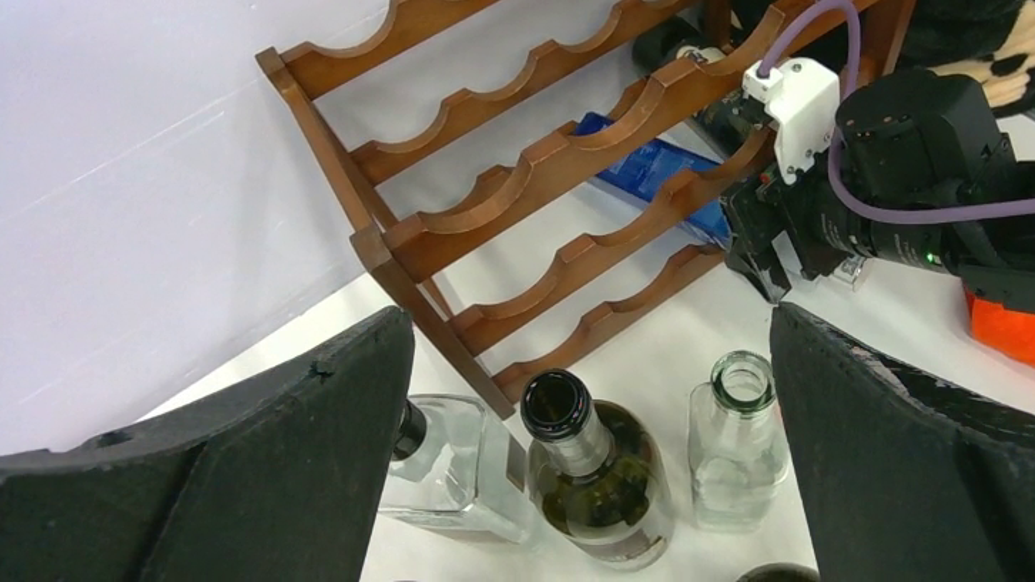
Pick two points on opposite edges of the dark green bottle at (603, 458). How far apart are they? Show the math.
True span ≈ 6.9 cm
Endpoints: (551, 522), (636, 419)
Span in pixels = √((636 − 551)² + (522 − 419)²) = 134 px
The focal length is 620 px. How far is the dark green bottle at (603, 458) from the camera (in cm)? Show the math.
Depth = focal length × true span ÷ span in pixels = 620 × 6.9 ÷ 134 = 31.9 cm
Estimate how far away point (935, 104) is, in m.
0.304
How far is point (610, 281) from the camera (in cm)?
60.4
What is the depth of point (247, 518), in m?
0.078
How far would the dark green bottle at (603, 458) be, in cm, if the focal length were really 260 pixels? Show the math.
Depth = focal length × true span ÷ span in pixels = 260 × 6.9 ÷ 134 = 13.4 cm
